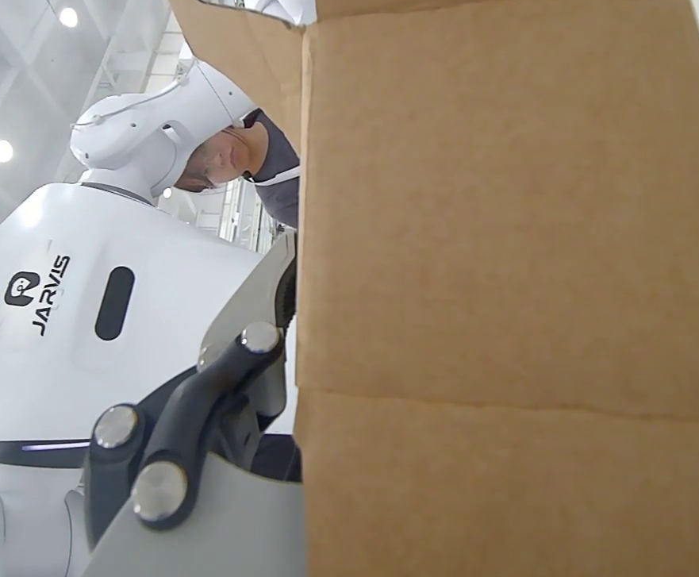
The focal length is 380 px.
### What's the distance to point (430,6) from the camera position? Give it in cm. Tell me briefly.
6.7 centimeters or so.

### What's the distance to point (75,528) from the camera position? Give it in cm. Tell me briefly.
37.5 centimeters or so.

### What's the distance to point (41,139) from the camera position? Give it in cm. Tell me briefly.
394.3 centimeters or so.

